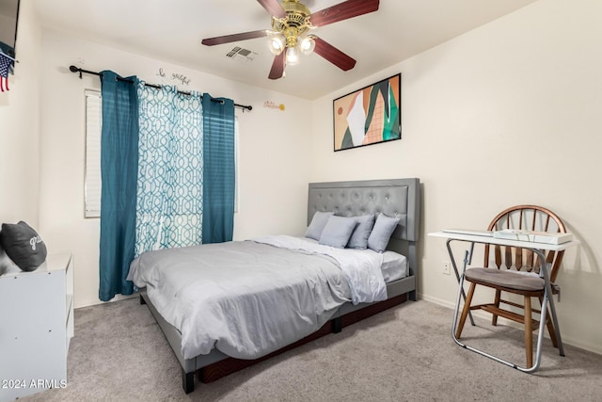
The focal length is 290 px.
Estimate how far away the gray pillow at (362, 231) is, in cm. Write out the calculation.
Opposite edges: (366, 214), (356, 249)
True size ≈ 37.4 cm
Size in the image = √((366 − 356)² + (249 − 214)²) = 36 px
Depth = focal length × true size ÷ size in the image = 290 × 37.4 ÷ 36 = 301.3 cm
